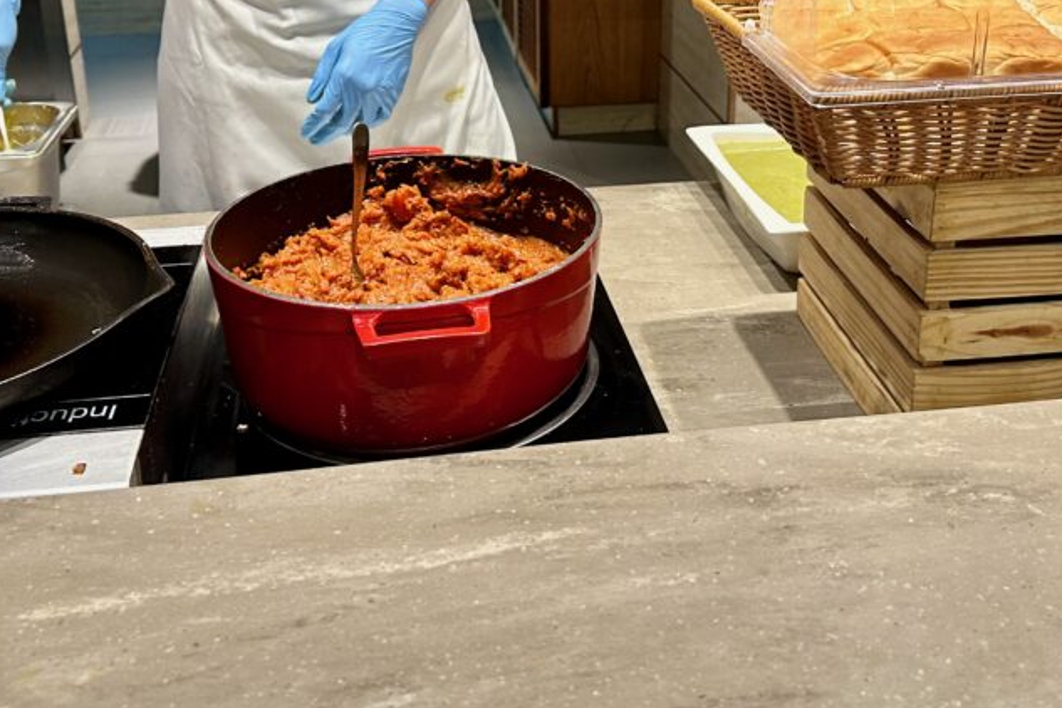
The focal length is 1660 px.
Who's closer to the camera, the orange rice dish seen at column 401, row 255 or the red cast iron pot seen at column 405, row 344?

The red cast iron pot

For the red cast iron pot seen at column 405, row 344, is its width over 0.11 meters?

Yes

